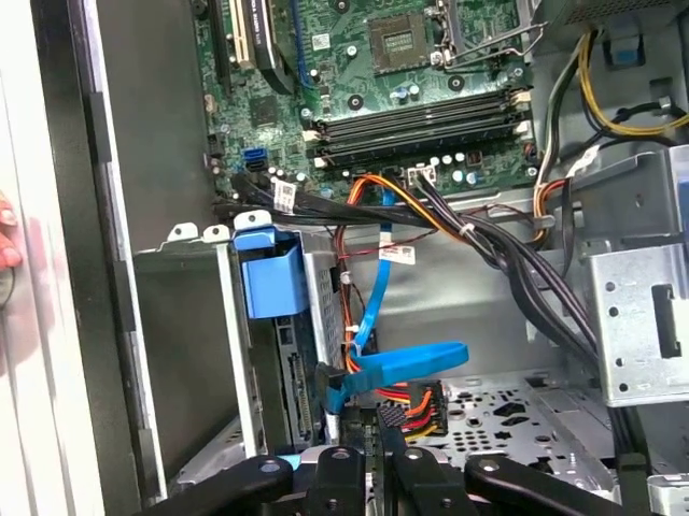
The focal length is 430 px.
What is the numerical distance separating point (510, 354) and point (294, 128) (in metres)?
0.241

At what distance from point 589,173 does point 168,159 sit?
9.50 inches

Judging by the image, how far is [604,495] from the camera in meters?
0.173

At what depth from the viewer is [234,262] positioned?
20.1 cm

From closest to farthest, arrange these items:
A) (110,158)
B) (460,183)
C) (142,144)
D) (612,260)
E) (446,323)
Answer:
(612,260) < (110,158) < (142,144) < (460,183) < (446,323)

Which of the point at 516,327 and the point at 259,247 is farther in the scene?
the point at 516,327

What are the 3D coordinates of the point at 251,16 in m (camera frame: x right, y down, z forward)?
(-0.056, -0.154, 0.264)

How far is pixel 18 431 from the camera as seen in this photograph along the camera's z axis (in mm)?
399

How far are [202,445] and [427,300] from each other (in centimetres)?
19.0

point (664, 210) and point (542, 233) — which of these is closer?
point (664, 210)

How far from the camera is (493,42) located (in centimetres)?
29.2

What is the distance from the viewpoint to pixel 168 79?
0.283 metres

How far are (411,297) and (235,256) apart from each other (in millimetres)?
176

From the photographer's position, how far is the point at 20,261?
0.391 meters

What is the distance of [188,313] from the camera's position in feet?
0.903

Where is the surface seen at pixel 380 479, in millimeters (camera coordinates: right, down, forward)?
(11, 62, 122)

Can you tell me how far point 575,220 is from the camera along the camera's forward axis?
0.811 ft
